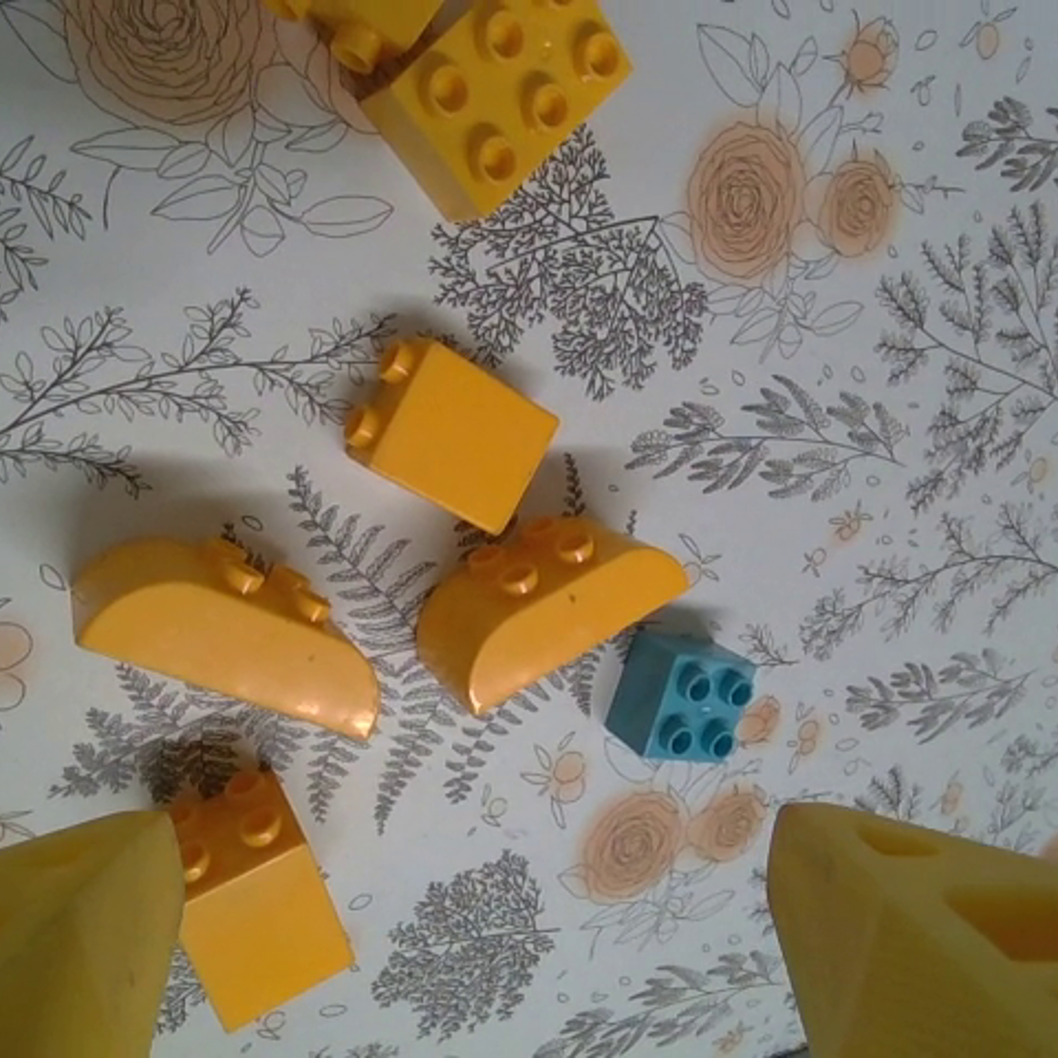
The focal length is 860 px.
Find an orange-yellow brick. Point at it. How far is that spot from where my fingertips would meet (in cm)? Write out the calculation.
Where the fingertips would meet: at (475, 844), depth ≈ 9.4 cm
Orange-yellow brick: at (263, 935), depth ≈ 18.6 cm
Forward = object depth − fingertip depth = 18.6 − 9.4 = 9.2 cm
Right of the fingertips ≈ -4.4 cm
Down from the fingertips ≈ 5.4 cm
Total distance = √(forward² + right² + down²) = √(9.2² + (-4.4)² + 5.4²) = 11.5 cm
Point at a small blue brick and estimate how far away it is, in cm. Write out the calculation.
Pixel: (684, 693)
Edges: (619, 681), (736, 720)
Span in the image = √((736 − 619)² + (720 − 681)²) = 123 px
True span ≈ 3.6 cm
Distance from the camera = focal length × true span ÷ span in the image = 860 × 3.6 ÷ 123 = 25.2 cm
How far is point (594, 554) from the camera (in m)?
0.204
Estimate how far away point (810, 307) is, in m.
0.247
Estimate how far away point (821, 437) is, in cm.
26.2
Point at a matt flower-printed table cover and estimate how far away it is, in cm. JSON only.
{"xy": [87, 254], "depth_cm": 16.6}
